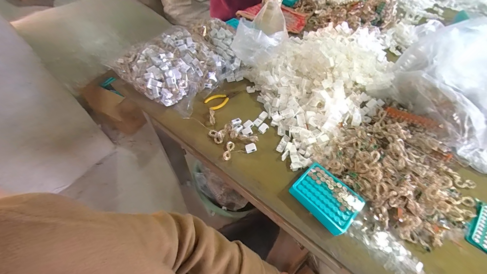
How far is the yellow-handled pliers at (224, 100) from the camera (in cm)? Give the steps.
Edges: (203, 101), (240, 91)
Real size across the view ≈ 11.9 cm
Apparent size = √((240 - 203)² + (101 - 91)²) = 38 px
Focal length ≈ 200 px
Depth = focal length × real size / apparent size = 200 × 11.9 / 38 = 62.6 cm
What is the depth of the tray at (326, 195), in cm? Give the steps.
Edges: (303, 173), (352, 221)
Real size across the view ≈ 15.4 cm
Apparent size = √((352 - 303)² + (221 - 173)²) = 69 px
Depth = focal length × real size / apparent size = 200 × 15.4 / 69 = 44.6 cm
